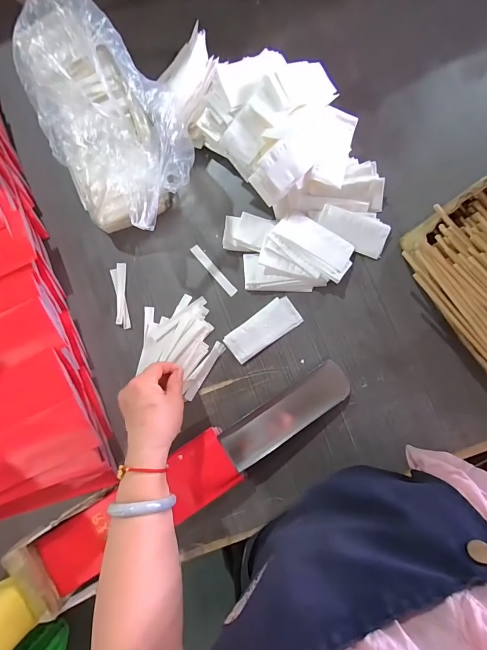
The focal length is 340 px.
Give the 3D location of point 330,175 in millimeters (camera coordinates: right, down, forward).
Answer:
(114, -192, 427)

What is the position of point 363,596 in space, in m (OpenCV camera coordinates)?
(0.080, 0.179, 0.215)

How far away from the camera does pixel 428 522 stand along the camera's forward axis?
24.9cm

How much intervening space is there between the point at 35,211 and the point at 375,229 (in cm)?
50.3

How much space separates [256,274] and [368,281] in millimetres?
156

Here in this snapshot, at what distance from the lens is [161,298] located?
1.639 ft

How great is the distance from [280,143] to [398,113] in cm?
21.3

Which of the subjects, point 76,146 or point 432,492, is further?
point 76,146

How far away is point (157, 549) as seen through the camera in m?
0.338

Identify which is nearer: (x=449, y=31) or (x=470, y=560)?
(x=470, y=560)

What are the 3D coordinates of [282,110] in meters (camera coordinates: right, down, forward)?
(0.049, -0.261, 0.410)

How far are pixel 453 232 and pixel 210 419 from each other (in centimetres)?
39.4

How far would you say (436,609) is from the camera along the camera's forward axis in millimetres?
200

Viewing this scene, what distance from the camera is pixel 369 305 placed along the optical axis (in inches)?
17.83

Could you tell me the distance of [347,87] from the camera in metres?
0.491

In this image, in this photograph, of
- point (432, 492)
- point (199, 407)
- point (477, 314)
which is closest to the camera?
point (432, 492)

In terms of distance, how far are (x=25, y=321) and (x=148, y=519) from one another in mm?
308

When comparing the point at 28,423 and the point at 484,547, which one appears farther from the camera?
the point at 28,423

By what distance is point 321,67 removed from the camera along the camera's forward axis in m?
0.447

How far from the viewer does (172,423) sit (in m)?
0.388

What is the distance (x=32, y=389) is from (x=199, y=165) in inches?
15.46

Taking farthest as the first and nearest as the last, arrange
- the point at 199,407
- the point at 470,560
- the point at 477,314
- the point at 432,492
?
the point at 199,407, the point at 477,314, the point at 432,492, the point at 470,560

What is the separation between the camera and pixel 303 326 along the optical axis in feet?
1.520
